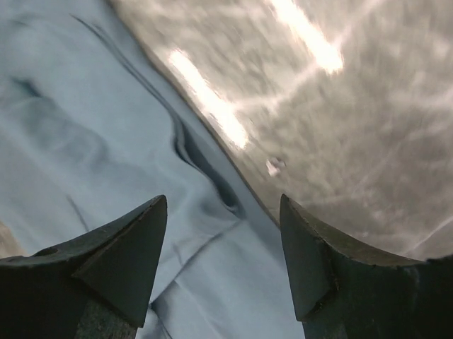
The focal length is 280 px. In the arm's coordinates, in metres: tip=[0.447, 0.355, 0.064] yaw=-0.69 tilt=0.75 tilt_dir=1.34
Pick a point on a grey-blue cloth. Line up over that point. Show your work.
Grey-blue cloth: pixel (100, 137)
Going straight down, the gripper lands at: (249, 182)
Offset right in the image ≈ -0.133 m
Offset up in the image ≈ 0.025 m
Image right, in the arm's axes = (cos(yaw), sin(yaw)) = (cos(-0.69), sin(-0.69)) = (0.771, -0.637)
Image up, in the arm's axes = (-sin(yaw), cos(yaw)) = (0.637, 0.771)
Move = offset right × image right + offset up × image up = -0.133 × (0.771, -0.637) + 0.025 × (0.637, 0.771) = (-0.087, 0.104) m
Target = tip + move = (0.447, 0.355) + (-0.087, 0.104) = (0.360, 0.459) m
Length of the move = √((-0.087)² + 0.104²) = 0.136 m
Lined up before the move (within 0.02 m)? 0.136 ≥ 0.02, so no
